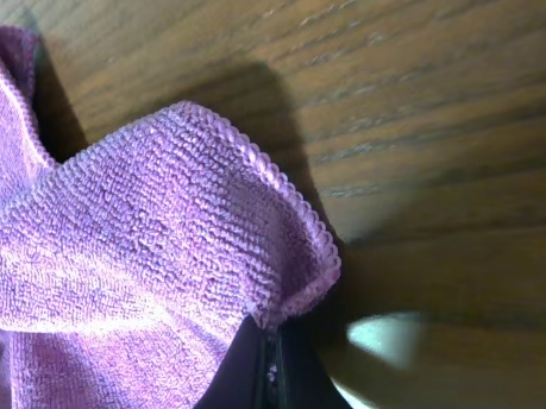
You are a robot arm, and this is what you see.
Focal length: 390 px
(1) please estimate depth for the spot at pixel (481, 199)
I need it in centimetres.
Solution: Roughly 6.8 centimetres from the viewpoint.
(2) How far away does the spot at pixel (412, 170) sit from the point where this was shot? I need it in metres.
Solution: I'd say 0.074 metres.
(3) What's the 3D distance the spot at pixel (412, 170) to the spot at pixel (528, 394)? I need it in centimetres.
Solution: Looks like 4.4 centimetres.
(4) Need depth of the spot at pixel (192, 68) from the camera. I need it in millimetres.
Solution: Roughly 102 millimetres.
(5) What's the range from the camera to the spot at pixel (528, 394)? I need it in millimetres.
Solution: Its depth is about 68 millimetres.
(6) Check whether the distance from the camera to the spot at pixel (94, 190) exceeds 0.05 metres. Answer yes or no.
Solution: Yes.
